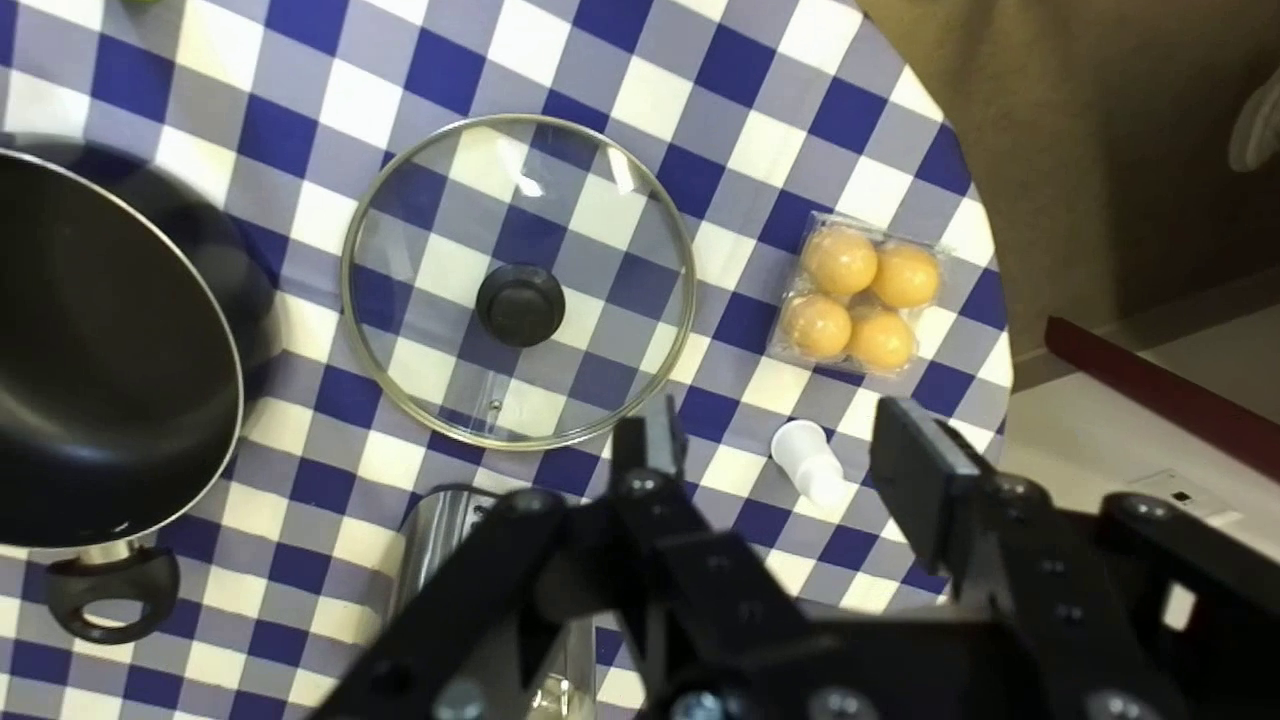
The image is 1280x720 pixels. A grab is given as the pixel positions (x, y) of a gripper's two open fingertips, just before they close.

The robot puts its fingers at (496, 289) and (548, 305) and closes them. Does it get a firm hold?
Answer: No

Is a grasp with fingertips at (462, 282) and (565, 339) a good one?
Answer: Yes

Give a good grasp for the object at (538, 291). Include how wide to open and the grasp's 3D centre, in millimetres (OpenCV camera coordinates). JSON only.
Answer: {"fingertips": [[464, 283], [578, 311]], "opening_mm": 80, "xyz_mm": [-82, -45, 511]}

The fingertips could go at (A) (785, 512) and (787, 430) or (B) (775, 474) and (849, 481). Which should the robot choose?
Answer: B

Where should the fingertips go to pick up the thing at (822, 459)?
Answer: [[782, 487], [851, 460]]

